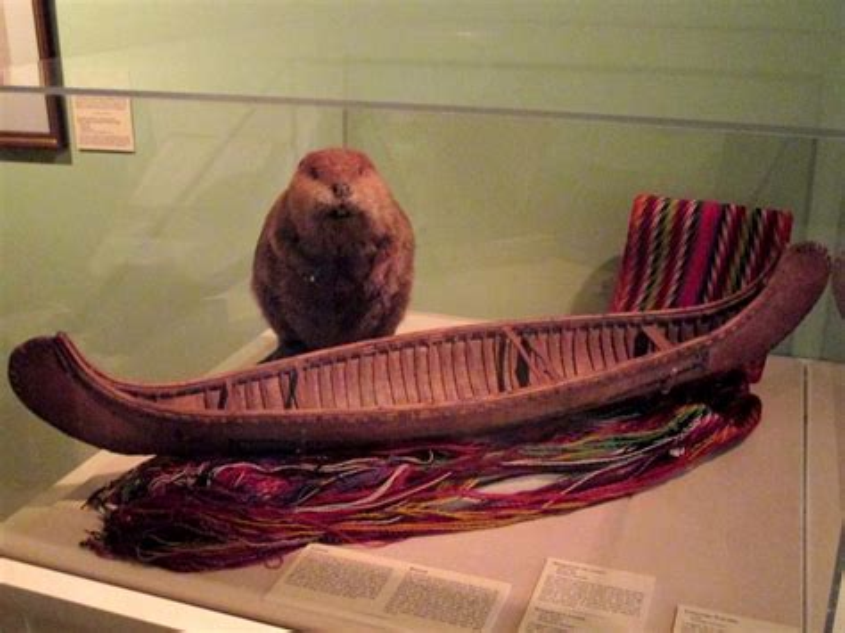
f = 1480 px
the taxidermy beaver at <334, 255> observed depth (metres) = 2.533
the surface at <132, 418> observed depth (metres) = 2.324
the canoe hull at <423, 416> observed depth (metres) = 2.432
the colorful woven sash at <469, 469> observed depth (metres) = 2.473
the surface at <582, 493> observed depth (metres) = 2.464
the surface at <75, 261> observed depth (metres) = 2.708
